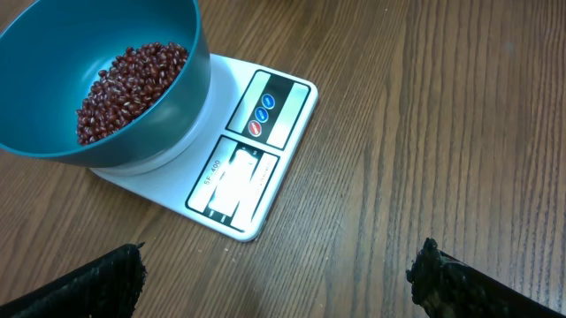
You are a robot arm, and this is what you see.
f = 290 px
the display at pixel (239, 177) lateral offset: 4 centimeters to the left
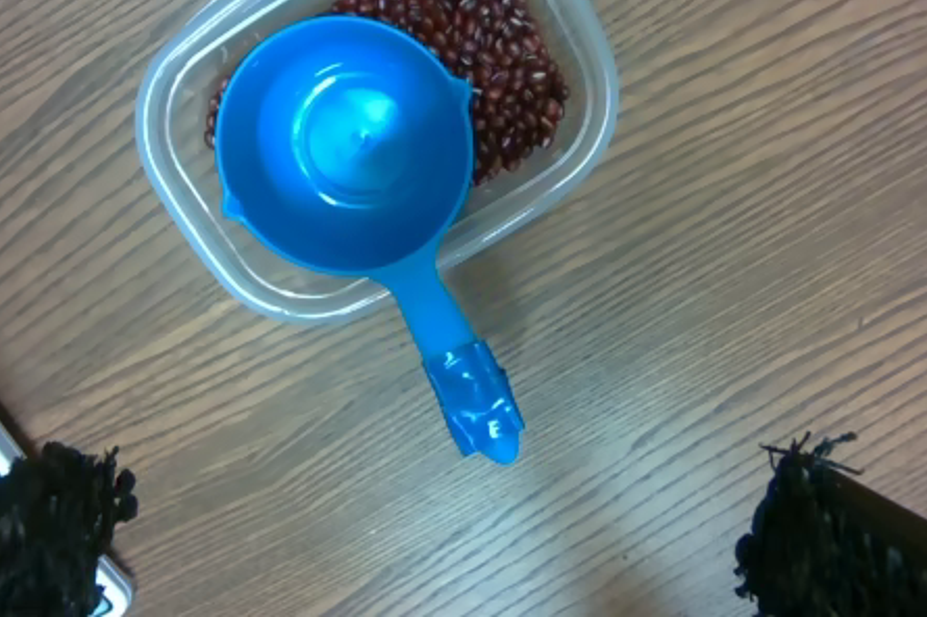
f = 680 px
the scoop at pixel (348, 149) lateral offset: 4 centimeters to the left
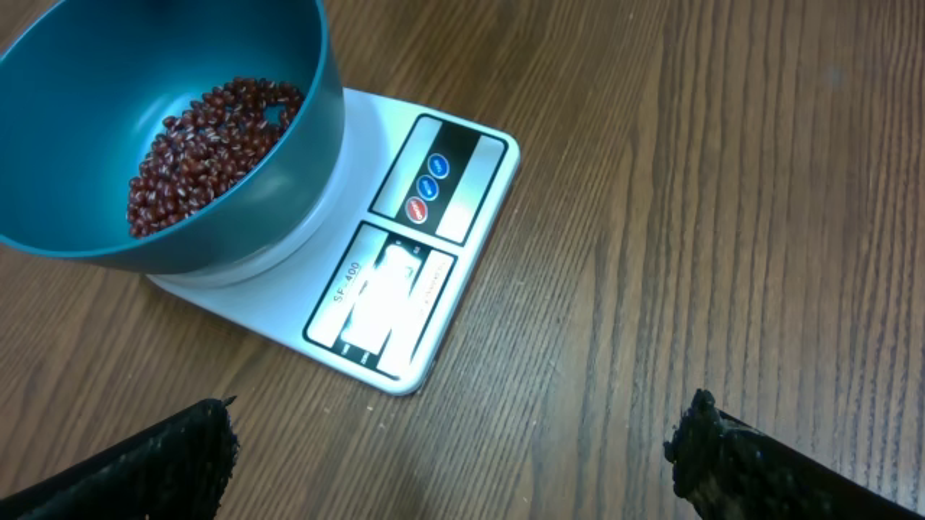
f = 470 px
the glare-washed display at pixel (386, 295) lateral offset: 4 centimeters to the left
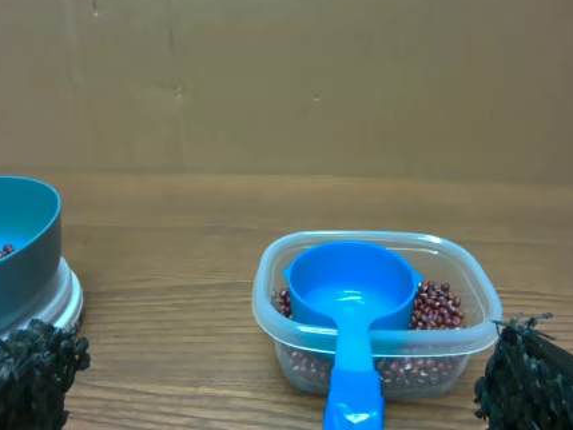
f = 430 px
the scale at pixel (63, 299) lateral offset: 18 centimeters to the left
